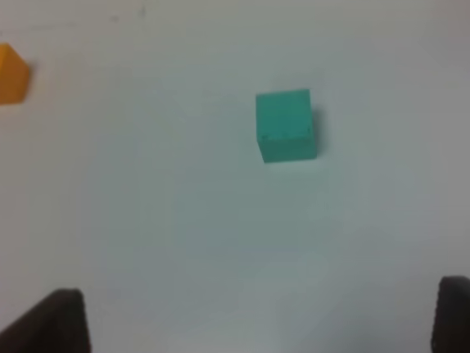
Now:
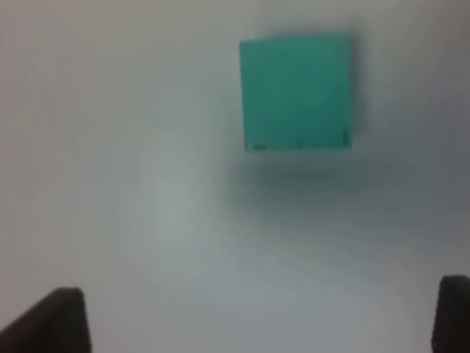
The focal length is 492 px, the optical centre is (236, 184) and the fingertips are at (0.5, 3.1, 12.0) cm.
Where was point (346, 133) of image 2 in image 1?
[310, 128]
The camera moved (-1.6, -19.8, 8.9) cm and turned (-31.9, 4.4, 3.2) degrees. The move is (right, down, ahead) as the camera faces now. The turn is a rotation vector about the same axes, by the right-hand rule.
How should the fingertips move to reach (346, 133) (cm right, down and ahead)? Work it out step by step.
Match in image 1: (310, 128)
Lens distortion: small
Corrected for the turn = (310, 128) rotated by (31.9, -4.4, -3.2) degrees = (272, -208)
Disparity in y = -208 − 133 = -341 px
Pixels from centre = -208 − 184 = -392 px
Depth = (focal length × move down − pixels from centre × move ahead) / disparity = (492 × (-19.8) − (-392) × 8.9) / (-341) = (-9741.6 − (-3488.8)) / (-341) = -6252.8 / (-341) = 18.3 cm
Right of the camera = (x − centre x) × depth / focal length = (346 − 236) × 18.3 / 492 = 4.1 cm
Down from the camera = (y − centre y) × depth / focal length = (133 − 184) × 18.3 / 492 = -1.9 cm
Offset = (right, down, depth) − fingertips = (4.1, -1.9, 18.3) − (0.5, 3.1, 12.0) = (3.6, -5.0, 6.3) cm
Between the fingers? no
